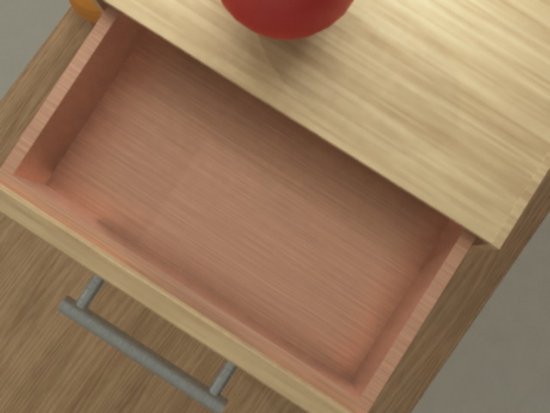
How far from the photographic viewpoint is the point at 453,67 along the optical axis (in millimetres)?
407

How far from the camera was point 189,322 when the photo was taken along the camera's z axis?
406 millimetres

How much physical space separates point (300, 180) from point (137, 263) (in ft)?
0.403

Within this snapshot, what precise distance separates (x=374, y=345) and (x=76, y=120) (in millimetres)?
235

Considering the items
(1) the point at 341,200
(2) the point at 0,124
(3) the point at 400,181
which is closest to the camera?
(3) the point at 400,181

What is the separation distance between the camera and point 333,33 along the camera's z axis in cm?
40.9

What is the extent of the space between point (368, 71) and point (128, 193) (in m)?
0.178

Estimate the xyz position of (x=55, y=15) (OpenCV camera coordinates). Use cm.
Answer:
(-52.1, -45.2, 176.4)

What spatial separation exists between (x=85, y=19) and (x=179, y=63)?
1.190 feet

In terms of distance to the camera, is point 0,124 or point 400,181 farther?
point 0,124

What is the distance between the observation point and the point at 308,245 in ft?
1.577

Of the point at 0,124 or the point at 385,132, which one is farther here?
the point at 0,124

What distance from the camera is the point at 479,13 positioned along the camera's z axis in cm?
40.9

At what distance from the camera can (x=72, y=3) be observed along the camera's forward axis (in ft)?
2.589

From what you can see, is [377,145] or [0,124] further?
[0,124]

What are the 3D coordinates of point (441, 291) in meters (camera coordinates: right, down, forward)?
(0.094, 0.048, 0.419)

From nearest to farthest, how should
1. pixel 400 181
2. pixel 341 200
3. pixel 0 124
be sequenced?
1. pixel 400 181
2. pixel 341 200
3. pixel 0 124

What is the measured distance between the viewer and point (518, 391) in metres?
1.693

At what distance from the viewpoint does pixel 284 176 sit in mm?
484

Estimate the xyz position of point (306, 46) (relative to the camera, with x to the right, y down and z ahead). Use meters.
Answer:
(0.017, -0.088, 0.409)

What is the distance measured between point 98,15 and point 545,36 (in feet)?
1.702

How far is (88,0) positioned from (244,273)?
43.0 centimetres

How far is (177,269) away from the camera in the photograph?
480 mm
